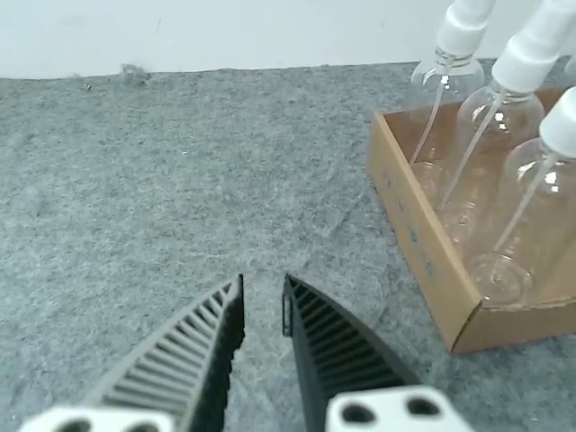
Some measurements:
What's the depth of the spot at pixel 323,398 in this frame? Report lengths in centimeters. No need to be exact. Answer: ~8 centimeters.
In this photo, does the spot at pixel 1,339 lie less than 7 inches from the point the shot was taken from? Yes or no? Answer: No.
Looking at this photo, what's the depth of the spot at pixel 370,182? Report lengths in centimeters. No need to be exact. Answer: ~33 centimeters.
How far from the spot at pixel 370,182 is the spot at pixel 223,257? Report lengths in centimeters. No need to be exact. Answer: ~13 centimeters.
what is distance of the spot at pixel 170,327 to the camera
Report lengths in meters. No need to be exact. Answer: ~0.10 meters.
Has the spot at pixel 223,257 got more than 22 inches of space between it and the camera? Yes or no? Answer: No.
